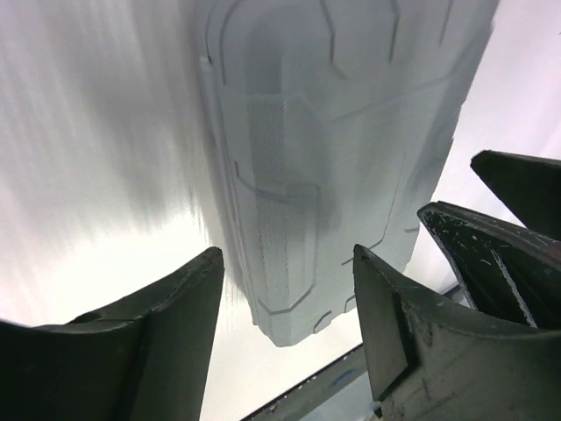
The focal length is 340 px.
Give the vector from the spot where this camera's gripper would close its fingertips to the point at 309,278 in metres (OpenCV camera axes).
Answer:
(0.012, 0.015, 0.024)

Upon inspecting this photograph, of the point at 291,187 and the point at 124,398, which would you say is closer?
the point at 124,398

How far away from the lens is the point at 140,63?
0.115 metres

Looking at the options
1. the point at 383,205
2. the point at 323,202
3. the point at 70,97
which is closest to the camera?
the point at 70,97

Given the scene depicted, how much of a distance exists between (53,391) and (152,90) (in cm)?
10.2

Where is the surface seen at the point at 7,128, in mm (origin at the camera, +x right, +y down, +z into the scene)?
(-85, -25, 104)

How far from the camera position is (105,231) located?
14.5cm

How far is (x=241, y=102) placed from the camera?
101 mm

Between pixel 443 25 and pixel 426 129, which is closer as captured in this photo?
pixel 443 25

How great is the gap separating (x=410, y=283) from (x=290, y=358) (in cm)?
28.9

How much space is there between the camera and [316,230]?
0.495ft

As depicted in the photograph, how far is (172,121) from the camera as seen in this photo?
13.3 cm

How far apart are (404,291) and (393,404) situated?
3.0 cm

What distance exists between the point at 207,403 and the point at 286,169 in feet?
0.898

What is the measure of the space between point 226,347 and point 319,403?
334mm

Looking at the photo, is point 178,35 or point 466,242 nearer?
point 178,35

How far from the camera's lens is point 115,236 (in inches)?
5.86

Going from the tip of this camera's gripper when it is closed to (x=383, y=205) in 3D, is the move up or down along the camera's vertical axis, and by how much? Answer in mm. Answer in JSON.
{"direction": "up", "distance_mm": 22}

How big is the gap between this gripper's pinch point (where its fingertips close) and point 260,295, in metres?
0.039

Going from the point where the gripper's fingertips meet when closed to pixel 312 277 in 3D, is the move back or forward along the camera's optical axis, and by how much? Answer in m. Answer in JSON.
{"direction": "forward", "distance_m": 0.024}

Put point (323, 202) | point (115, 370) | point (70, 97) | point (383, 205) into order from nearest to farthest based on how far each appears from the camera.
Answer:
point (115, 370), point (70, 97), point (323, 202), point (383, 205)

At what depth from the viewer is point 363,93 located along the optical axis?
4.55 inches

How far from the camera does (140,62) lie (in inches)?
4.51

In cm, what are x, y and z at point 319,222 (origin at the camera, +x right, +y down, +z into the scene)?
(1.5, 0.5, 14.8)

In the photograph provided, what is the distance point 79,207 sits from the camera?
0.132 m

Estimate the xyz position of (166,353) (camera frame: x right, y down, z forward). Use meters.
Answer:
(-0.029, 0.034, 0.082)

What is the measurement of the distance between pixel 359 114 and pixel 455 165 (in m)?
0.224
